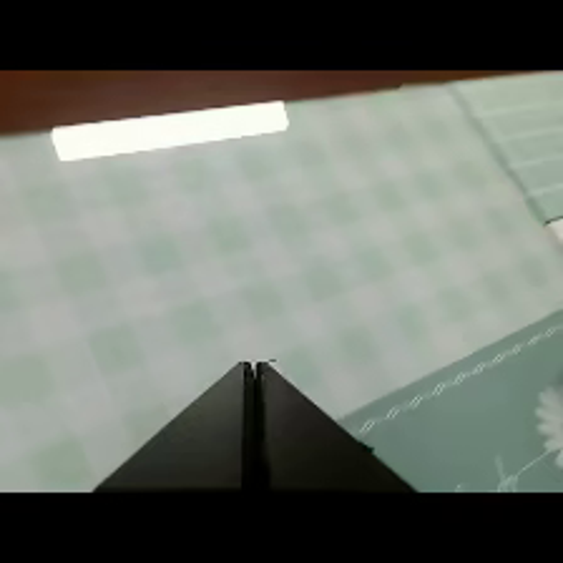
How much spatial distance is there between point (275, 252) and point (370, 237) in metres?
0.13

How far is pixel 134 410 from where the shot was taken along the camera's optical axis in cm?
50.2

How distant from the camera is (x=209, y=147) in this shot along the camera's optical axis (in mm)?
651

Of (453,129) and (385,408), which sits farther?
(453,129)

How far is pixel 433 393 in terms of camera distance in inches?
25.18

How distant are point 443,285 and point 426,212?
0.10m

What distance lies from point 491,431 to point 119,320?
0.41 meters

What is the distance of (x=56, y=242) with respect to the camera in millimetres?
535

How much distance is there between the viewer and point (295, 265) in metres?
0.64

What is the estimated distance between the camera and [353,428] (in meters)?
0.58

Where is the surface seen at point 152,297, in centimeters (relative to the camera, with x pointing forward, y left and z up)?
(55.1, 10.1, -0.6)

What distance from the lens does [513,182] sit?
853 mm

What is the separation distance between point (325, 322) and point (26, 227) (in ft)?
0.99

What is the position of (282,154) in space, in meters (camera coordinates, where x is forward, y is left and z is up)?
(0.689, -0.023, 0.156)

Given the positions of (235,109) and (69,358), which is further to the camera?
(235,109)

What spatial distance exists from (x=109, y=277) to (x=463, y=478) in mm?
400

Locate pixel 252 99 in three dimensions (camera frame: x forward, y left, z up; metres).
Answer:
(0.706, 0.012, 0.225)

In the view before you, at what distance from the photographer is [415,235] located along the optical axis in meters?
0.73

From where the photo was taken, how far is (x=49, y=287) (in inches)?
20.29

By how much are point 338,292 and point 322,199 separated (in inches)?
4.52
